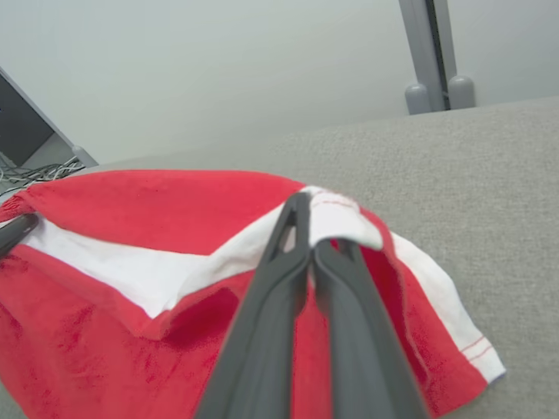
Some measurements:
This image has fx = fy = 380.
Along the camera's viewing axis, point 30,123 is 226 centimetres out.
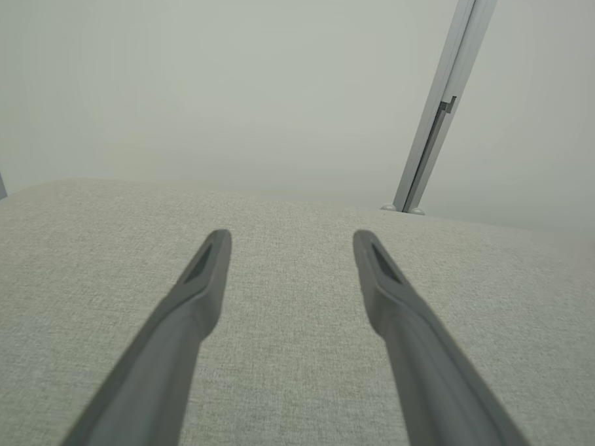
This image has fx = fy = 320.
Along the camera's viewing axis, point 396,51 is 61 centimetres out.
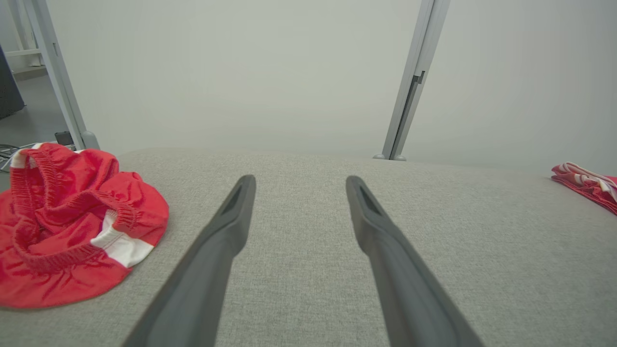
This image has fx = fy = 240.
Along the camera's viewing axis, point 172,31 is 62 centimetres out.
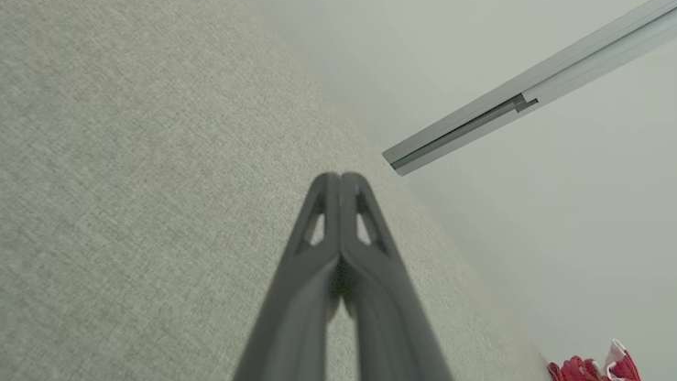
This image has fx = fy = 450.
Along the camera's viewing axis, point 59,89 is 19 centimetres out.
